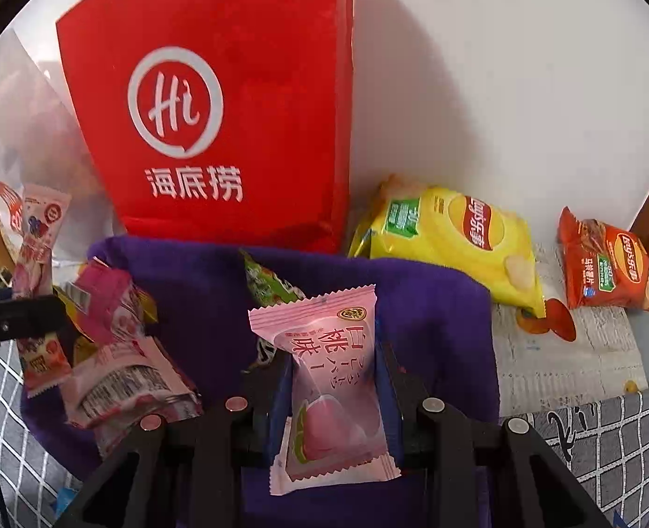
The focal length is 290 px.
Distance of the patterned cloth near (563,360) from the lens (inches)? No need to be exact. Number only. 7
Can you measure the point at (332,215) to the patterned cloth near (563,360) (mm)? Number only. 241
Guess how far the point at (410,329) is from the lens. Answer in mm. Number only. 196
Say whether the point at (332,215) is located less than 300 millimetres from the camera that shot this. yes
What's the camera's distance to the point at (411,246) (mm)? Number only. 219
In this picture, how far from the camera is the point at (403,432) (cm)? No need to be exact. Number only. 7
